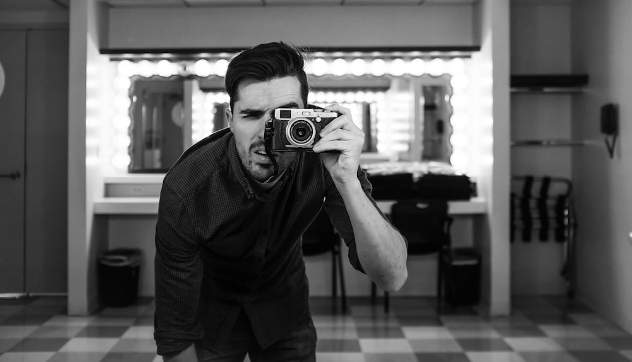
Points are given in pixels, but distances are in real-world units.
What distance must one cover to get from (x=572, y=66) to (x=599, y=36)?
0.52m

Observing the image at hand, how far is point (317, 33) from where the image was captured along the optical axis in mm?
4406

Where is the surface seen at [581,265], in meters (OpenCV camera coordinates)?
(1.89, 0.60, 4.33)

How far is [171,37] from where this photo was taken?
443 cm

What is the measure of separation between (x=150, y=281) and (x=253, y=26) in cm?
203

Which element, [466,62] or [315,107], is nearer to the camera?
[315,107]

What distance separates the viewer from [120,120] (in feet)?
14.8

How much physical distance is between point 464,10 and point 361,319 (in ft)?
7.62

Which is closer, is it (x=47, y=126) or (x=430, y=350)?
(x=430, y=350)

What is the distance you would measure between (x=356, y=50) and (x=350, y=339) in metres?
1.95

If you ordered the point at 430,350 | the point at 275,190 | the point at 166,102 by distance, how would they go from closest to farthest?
the point at 275,190 → the point at 430,350 → the point at 166,102

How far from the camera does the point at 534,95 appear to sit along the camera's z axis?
178 inches

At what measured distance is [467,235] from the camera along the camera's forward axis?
4.50 m

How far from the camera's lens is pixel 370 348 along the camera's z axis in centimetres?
328

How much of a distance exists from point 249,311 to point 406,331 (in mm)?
2278

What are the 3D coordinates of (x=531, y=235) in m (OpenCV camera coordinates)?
(1.60, 0.41, 4.49)

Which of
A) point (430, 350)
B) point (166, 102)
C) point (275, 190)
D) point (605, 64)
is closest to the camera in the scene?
point (275, 190)

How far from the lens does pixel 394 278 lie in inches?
51.1

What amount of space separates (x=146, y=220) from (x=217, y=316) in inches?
124

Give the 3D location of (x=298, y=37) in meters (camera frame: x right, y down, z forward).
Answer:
(-0.13, -1.04, 4.41)

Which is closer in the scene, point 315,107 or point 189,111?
point 315,107

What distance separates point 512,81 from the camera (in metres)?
4.15

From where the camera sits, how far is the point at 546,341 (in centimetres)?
337
